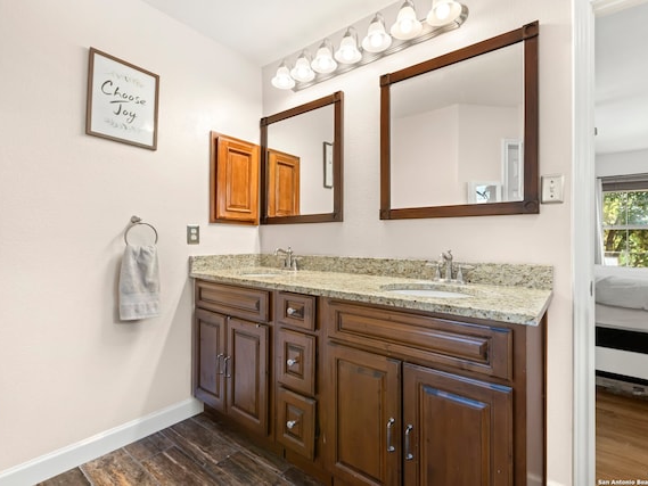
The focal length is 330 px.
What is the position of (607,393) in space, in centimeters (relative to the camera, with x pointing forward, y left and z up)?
(217, -188, -100)

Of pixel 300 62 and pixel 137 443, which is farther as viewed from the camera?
pixel 300 62

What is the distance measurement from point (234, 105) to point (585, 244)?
206cm

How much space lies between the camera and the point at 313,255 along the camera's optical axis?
6.82 ft

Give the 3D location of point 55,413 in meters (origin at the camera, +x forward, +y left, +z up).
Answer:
(1.49, 1.18, -0.75)

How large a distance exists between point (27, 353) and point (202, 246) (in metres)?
0.90

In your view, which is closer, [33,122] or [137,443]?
[33,122]

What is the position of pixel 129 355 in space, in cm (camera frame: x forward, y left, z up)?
(172, 99, -58)

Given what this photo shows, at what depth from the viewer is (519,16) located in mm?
1382

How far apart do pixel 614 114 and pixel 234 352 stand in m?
4.00

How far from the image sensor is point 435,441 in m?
1.03

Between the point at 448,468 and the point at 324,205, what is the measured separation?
4.68 feet

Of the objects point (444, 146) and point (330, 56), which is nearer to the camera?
point (444, 146)

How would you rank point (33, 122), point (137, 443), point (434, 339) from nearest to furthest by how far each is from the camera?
point (434, 339), point (33, 122), point (137, 443)

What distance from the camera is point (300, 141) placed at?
2149 mm

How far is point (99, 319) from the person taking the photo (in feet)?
5.33

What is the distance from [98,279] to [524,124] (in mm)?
2037

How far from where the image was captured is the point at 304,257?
2.10m

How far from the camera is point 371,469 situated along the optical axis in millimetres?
1165

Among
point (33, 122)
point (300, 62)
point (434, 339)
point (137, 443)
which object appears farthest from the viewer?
point (300, 62)

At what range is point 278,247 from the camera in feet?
7.47

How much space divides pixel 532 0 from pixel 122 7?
6.25 ft

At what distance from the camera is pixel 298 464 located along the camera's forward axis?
1.48 m
